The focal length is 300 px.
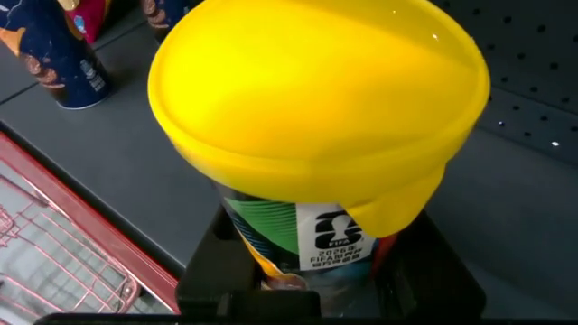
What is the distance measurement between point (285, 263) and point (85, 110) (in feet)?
1.202

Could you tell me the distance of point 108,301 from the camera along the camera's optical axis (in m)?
1.042

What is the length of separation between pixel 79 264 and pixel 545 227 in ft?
4.553

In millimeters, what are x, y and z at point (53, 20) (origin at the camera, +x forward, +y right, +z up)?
(278, -219, 132)

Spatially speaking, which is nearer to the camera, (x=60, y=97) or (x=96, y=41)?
(x=60, y=97)

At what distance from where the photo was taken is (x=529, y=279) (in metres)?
0.233

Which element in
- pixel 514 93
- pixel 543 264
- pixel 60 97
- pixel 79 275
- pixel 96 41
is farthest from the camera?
pixel 79 275

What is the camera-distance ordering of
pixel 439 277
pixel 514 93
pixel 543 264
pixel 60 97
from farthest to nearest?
pixel 60 97
pixel 514 93
pixel 543 264
pixel 439 277

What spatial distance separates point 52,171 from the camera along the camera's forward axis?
30.3cm

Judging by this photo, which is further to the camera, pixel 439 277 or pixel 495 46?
pixel 495 46

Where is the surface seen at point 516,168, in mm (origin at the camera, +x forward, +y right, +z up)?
(294, 223, -6)

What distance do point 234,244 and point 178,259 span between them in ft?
0.601

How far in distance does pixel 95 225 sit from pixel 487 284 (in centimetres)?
33.7

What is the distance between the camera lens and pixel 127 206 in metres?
0.272

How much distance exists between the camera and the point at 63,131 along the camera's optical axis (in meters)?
0.323

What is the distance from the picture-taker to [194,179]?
289 mm

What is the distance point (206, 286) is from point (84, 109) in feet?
1.168

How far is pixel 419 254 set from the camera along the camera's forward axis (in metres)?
0.079

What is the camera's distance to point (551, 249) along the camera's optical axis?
9.72 inches

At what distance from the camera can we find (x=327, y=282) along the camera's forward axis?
3.11 inches

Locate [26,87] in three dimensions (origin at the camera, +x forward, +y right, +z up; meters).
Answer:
(0.368, -0.323, 0.093)

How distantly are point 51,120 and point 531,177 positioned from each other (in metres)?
0.502

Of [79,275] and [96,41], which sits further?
[79,275]
